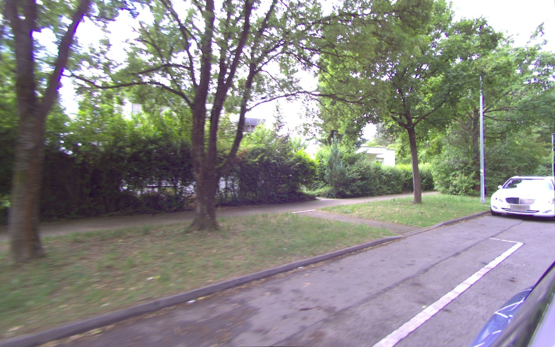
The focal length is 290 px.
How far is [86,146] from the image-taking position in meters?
8.95

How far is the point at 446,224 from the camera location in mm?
8423

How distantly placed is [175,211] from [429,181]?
22.3 metres

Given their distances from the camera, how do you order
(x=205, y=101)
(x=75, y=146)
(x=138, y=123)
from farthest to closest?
(x=138, y=123)
(x=75, y=146)
(x=205, y=101)

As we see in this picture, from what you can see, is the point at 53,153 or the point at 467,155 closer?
the point at 53,153

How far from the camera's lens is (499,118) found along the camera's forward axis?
17903 mm

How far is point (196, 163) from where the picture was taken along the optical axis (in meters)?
6.35

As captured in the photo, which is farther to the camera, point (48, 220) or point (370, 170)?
point (370, 170)

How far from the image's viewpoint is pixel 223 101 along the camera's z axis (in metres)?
5.82

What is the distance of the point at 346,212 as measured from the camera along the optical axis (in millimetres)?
10386

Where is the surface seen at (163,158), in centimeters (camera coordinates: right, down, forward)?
(-383, -38, 997)

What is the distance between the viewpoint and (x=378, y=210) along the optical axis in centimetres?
1022

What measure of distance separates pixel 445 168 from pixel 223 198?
47.0 ft

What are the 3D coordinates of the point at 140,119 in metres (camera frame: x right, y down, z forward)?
(-4.88, -1.77, 10.53)

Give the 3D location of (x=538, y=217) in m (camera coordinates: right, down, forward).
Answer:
(9.02, 1.56, 9.77)

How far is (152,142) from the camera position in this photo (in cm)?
968

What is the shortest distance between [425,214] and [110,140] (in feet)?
33.2

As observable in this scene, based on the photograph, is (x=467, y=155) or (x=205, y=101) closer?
(x=205, y=101)

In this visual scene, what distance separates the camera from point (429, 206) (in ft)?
35.0

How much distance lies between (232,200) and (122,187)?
4.21 meters

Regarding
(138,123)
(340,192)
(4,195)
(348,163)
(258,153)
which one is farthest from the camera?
(348,163)

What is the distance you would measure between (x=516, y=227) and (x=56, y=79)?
10956 millimetres

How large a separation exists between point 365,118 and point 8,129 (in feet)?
40.0
